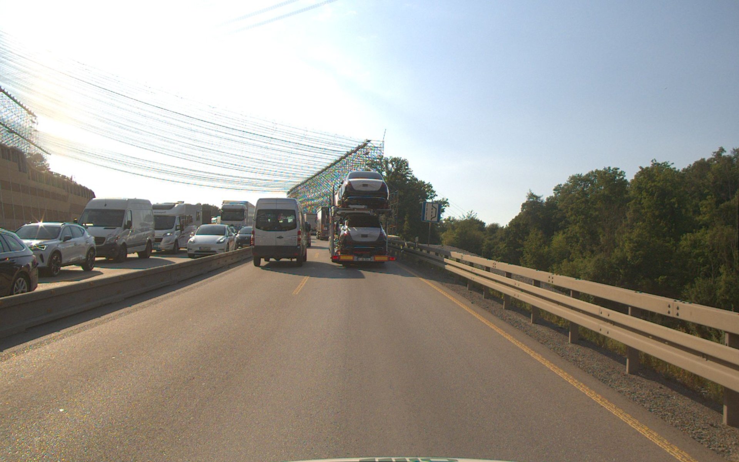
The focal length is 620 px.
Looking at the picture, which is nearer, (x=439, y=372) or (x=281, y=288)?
(x=439, y=372)

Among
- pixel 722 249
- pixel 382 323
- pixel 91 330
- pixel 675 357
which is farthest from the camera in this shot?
pixel 722 249

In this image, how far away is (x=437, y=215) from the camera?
2720 cm

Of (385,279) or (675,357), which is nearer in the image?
(675,357)

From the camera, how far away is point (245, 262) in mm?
26630

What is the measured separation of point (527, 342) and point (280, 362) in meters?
3.67

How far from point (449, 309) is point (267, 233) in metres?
12.7

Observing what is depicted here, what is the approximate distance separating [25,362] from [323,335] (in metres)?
3.76

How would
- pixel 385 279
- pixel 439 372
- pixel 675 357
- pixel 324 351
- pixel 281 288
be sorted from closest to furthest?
pixel 675 357, pixel 439 372, pixel 324 351, pixel 281 288, pixel 385 279

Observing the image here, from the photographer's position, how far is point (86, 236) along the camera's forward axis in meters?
20.7

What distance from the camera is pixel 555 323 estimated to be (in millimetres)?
11082

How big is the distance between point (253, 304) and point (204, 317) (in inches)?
78.2

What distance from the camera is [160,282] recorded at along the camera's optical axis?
15555 millimetres

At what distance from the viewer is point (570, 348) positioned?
8.51 metres

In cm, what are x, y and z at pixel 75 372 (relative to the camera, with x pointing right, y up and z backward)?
(-313, -144, -649)

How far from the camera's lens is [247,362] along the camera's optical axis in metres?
7.06

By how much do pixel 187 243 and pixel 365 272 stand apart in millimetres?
17494

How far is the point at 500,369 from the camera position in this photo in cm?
701

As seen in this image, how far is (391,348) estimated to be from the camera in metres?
8.14

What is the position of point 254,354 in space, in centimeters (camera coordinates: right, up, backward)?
(-147, -147, -751)

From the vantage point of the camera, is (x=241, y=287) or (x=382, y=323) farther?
(x=241, y=287)

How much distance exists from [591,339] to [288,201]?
16.0m

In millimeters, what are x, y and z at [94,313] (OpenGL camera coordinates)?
(-4970, -1449, -10991)
